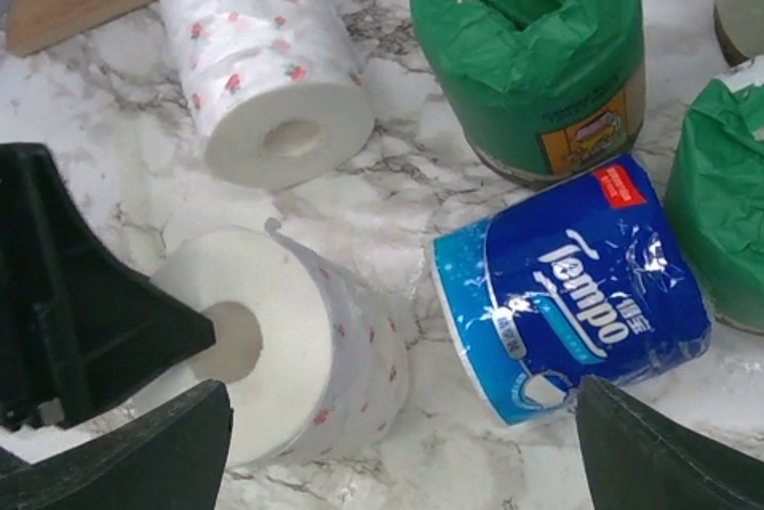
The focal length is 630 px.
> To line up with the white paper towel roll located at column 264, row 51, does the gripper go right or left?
Left
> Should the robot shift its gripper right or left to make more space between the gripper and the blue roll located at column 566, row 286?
Left
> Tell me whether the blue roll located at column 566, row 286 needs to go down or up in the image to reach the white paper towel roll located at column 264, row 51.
Up
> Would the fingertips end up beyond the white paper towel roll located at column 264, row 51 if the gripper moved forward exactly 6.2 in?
No
